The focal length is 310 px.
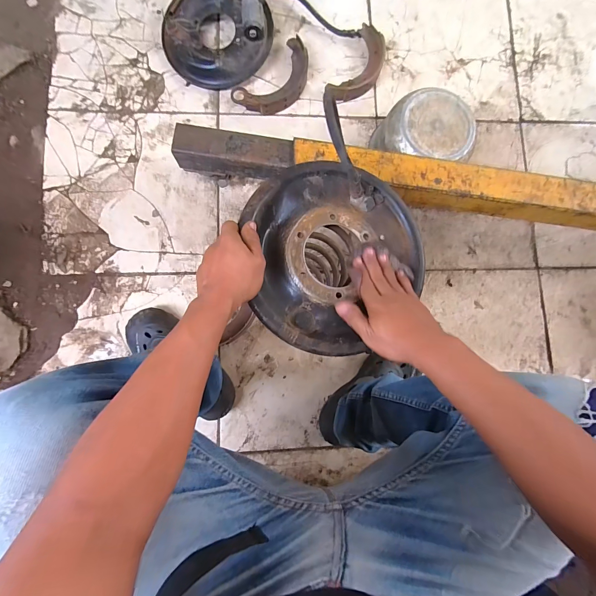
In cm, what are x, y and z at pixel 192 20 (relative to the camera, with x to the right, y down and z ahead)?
(-25.3, -66.8, 73.5)

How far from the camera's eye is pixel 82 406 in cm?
26.2

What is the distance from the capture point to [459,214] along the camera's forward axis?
0.779 metres

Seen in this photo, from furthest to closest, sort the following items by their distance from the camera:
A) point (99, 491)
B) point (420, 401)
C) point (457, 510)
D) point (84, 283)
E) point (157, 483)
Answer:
point (84, 283)
point (420, 401)
point (457, 510)
point (157, 483)
point (99, 491)

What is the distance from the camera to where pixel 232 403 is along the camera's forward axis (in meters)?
0.651

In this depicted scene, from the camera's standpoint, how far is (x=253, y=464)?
0.403 meters

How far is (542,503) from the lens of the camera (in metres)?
0.252

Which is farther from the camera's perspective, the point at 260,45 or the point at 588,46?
the point at 588,46

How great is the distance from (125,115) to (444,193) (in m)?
0.759

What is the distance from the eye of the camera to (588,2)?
0.847 meters

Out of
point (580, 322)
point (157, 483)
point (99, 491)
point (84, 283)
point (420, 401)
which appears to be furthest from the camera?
point (580, 322)

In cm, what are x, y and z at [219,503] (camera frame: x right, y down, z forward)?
(-8.0, 20.8, 30.9)

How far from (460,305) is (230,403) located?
23.22 inches

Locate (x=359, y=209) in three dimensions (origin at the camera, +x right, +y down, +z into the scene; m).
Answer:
(0.091, -0.130, 0.449)

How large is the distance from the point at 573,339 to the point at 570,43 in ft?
2.637

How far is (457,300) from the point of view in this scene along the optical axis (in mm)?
754

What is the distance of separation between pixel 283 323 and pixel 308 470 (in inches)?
17.95

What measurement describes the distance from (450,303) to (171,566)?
722mm

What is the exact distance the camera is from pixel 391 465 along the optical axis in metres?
0.376

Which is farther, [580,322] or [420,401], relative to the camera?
[580,322]

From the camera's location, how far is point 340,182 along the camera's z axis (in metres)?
0.443

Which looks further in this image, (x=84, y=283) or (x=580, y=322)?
(x=580, y=322)

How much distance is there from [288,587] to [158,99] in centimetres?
95.4
